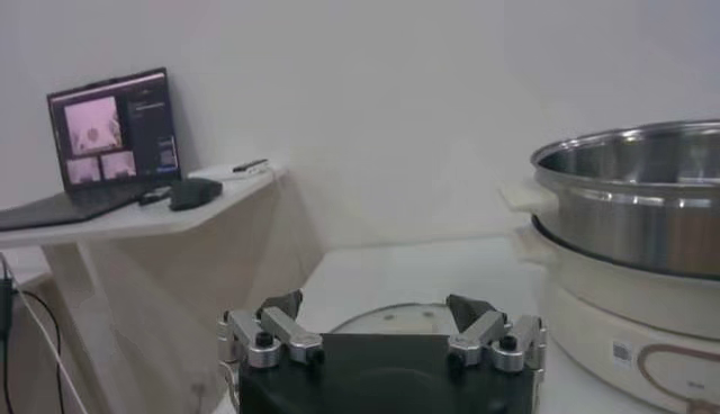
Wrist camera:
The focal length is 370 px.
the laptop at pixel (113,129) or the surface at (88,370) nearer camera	The laptop at pixel (113,129).
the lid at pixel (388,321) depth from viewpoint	54.8 centimetres.
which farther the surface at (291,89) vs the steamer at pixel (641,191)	The surface at (291,89).
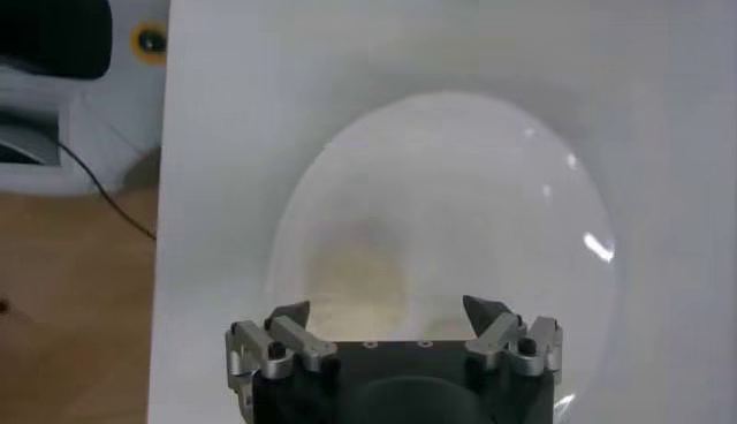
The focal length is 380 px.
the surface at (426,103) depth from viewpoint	31.8 centimetres.
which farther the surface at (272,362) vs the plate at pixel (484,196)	The plate at pixel (484,196).
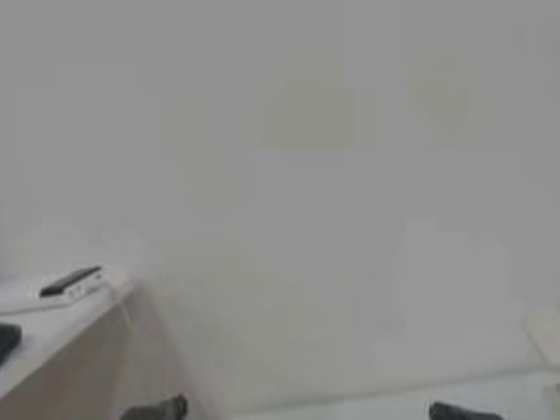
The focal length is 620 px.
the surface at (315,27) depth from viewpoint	69.3 centimetres.
